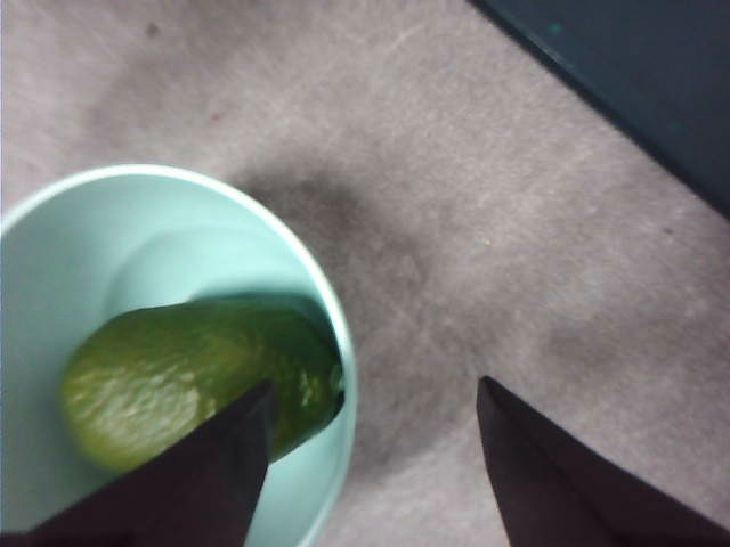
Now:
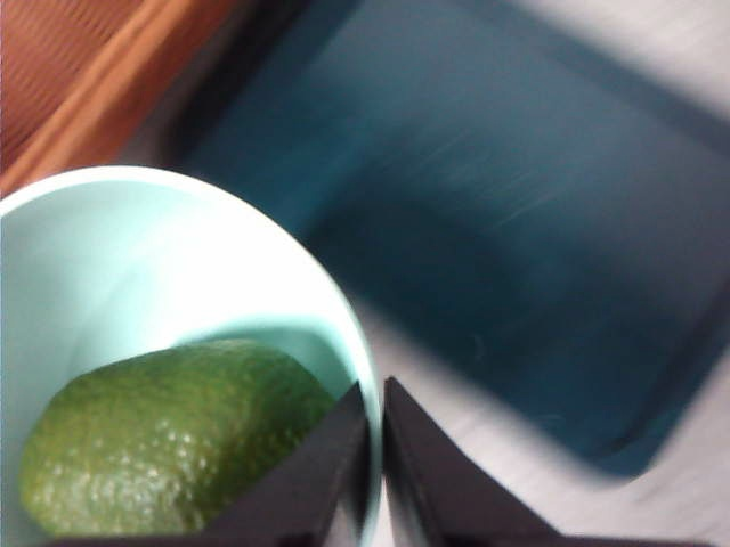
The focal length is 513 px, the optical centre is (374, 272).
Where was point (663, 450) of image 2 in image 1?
out of view
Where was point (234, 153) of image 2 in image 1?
out of view
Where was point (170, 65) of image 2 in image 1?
out of view
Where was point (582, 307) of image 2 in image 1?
out of view
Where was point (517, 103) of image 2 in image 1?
out of view
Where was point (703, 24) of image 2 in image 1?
out of view
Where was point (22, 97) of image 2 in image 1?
out of view
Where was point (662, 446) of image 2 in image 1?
out of view
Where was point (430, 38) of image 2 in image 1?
out of view
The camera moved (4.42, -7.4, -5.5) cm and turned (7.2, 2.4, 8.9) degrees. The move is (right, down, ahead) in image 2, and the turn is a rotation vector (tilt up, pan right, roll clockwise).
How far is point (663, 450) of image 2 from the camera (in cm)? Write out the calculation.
Match in image 1: out of view, so can't triangulate
Depth ≈ 21.4 cm
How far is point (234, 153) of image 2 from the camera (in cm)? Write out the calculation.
Match in image 1: out of view, so can't triangulate
Depth ≈ 25.0 cm
